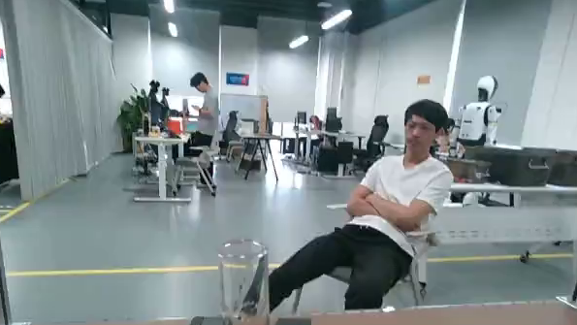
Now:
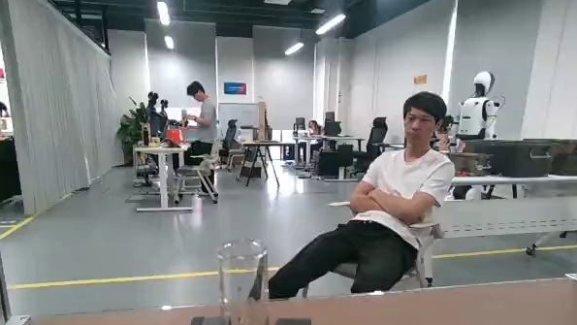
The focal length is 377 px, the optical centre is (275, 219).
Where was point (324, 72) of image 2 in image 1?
[328, 67]
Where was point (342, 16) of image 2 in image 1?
[349, 11]
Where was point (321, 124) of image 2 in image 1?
[322, 120]
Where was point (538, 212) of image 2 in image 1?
[533, 222]
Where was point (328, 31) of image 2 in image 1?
[333, 26]
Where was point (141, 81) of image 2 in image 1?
[142, 68]
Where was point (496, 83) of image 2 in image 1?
[499, 89]
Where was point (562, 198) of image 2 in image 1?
[559, 208]
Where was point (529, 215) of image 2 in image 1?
[525, 224]
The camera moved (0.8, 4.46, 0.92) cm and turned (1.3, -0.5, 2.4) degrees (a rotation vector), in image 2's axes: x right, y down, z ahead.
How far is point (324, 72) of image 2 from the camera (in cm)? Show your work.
Match in image 1: (328, 67)
Lens distortion: small
Corrected for the turn = (328, 67) rotated by (-1.3, 0.5, -2.4) degrees = (325, 75)
Parallax in y = 75 - 72 = 3 px, too small to triangulate
Depth ≈ 672.4 cm
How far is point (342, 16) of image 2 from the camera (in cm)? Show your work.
Match in image 1: (349, 11)
Lens distortion: small
Corrected for the turn = (349, 11) rotated by (-1.3, 0.5, -2.4) degrees = (343, 19)
Parallax in y = 19 - 16 = 3 px, too small to triangulate
Depth ≈ 641.9 cm
